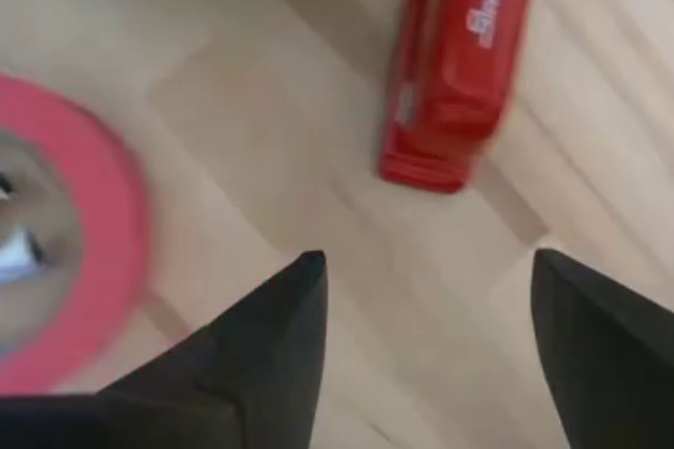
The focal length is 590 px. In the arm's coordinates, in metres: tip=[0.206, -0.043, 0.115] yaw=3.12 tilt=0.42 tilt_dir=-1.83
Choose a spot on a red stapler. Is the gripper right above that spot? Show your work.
Red stapler: at (465, 18)
Going straight down, the gripper lands at: (374, 237)
Gap right in the image ≈ 0.023 m
Gap up in the image ≈ 0.072 m
Image right, in the arm's axes = (cos(yaw), sin(yaw)) = (cos(3.12), sin(3.12)) = (-1.000, 0.022)
Image up, in the arm's axes = (-sin(yaw), cos(yaw)) = (-0.022, -1.000)
Move = gap right * image right + gap up * image up = 0.023 * (-1.000, 0.022) + 0.072 * (-0.022, -1.000) = (-0.025, -0.071) m
Target = tip + move = (0.206, -0.043) + (-0.025, -0.071) = (0.181, -0.114) m
Length of the move = sqrt((-0.025)^2 + (-0.071)^2) = 0.075 m
Lined up (within 0.02 m)? 0.075 >= 0.02, so no
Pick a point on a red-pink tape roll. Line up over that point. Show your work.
Red-pink tape roll: at (78, 154)
Going straight down, the gripper lands at: (374, 237)
Gap right in the image ≈ -0.107 m
Gap up in the image ≈ 0.030 m
Image right, in the arm's axes = (cos(yaw), sin(yaw)) = (cos(3.12), sin(3.12)) = (-1.000, 0.022)
Image up, in the arm's axes = (-sin(yaw), cos(yaw)) = (-0.022, -1.000)
Move = gap right * image right + gap up * image up = -0.107 * (-1.000, 0.022) + 0.030 * (-0.022, -1.000) = (0.106, -0.032) m
Target = tip + move = (0.206, -0.043) + (0.106, -0.032) = (0.312, -0.075) m
Length of the move = sqrt(0.106^2 + (-0.032)^2) = 0.111 m
Lined up before the move (within 0.02 m)? 0.111 >= 0.02, so no
